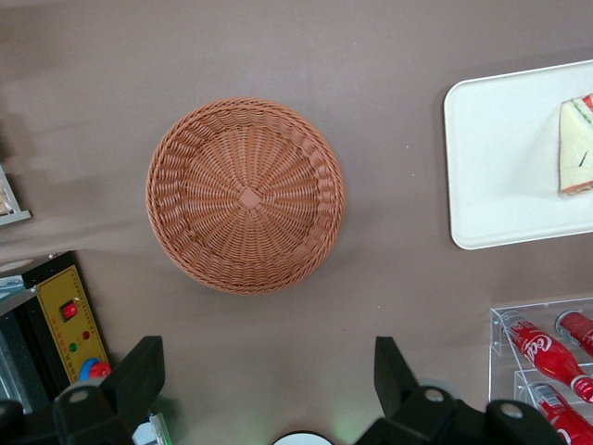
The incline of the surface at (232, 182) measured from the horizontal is 3 deg.
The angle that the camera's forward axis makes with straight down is 13 deg.
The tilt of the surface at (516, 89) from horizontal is 0 deg.
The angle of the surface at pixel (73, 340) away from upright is 2 deg.
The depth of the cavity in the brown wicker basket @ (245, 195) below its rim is 4 cm.
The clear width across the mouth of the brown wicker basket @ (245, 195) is 27 cm.
